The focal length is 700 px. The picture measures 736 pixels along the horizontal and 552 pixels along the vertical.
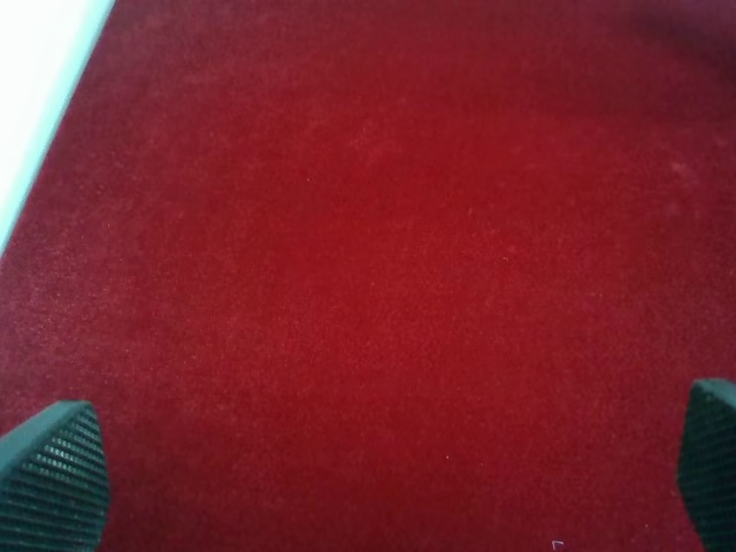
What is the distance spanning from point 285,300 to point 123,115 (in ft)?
0.647

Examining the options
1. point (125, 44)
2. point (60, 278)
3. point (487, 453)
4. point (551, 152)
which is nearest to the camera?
point (487, 453)

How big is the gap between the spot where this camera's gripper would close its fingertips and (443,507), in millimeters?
246

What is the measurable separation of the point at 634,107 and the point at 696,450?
1.432ft

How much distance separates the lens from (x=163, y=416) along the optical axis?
37.5 centimetres

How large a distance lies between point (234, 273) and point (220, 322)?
35 millimetres

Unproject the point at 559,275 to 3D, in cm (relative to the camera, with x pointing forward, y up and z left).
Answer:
(42.6, 0.1, -11.4)

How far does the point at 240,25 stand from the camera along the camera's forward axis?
55.4 centimetres

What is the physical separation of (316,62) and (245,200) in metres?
0.141

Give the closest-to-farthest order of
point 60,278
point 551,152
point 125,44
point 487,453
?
point 487,453 → point 60,278 → point 551,152 → point 125,44

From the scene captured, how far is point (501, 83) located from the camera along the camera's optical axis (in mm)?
519

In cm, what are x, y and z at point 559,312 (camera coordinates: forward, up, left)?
(41.1, -2.0, -11.0)

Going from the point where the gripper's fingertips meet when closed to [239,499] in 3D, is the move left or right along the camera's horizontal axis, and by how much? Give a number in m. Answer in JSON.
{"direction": "left", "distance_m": 0.069}

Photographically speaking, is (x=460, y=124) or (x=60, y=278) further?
(x=460, y=124)

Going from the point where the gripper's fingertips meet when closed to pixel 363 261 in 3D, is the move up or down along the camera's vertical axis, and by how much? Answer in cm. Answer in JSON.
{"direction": "up", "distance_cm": 3.7}

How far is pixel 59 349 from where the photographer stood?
0.397 meters

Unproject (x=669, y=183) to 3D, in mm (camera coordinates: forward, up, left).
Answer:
(466, 62, -197)

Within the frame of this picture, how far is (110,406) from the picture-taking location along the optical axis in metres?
0.378

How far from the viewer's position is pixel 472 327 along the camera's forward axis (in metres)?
0.405

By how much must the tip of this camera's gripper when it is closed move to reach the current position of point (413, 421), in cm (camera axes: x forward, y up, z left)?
(25.3, -4.9, -1.9)

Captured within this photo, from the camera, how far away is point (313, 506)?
0.349 m

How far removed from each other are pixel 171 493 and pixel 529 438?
0.184 m

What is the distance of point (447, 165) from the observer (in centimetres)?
47.4

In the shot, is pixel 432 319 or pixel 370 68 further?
pixel 370 68

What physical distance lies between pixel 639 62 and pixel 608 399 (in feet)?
0.930

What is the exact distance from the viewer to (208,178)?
46.6cm

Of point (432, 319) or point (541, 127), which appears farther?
point (541, 127)
